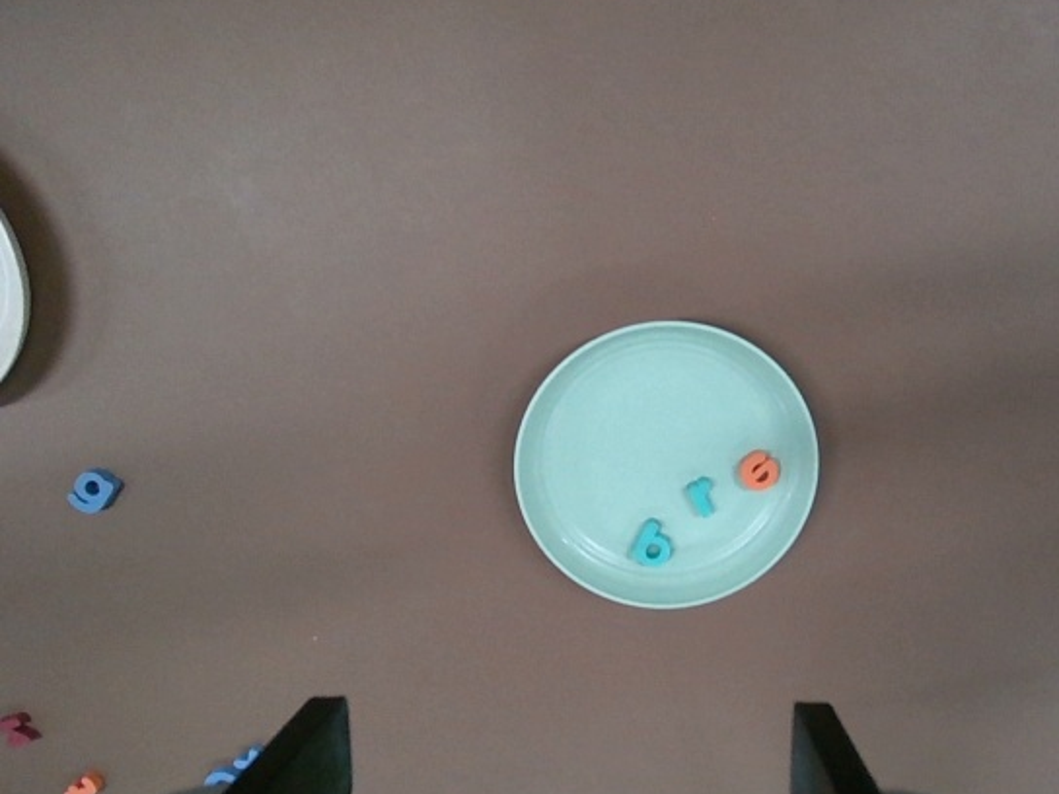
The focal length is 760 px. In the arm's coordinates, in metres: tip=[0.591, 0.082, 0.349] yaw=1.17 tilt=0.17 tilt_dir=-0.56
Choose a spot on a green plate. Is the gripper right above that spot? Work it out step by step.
Green plate: at (606, 442)
Going straight down, the gripper lands at: (619, 390)
Error right in the picture: about -0.009 m
Error up in the picture: about -0.036 m
Picture right, in the arm's axes = (cos(yaw), sin(yaw)) = (cos(1.17), sin(1.17)) = (0.390, 0.921)
Picture up, in the arm's axes = (-sin(yaw), cos(yaw)) = (-0.921, 0.390)
Move = error right * picture right + error up * picture up = -0.009 * (0.390, 0.921) + (-0.036) * (-0.921, 0.390) = (0.030, -0.022) m
Goal = tip + move = (0.591, 0.082) + (0.030, -0.022) = (0.621, 0.060) m
Distance to move = sqrt(0.030^2 + (-0.022)^2) = 0.037 m
Lined up (within 0.02 m)? 0.037 >= 0.02, so no
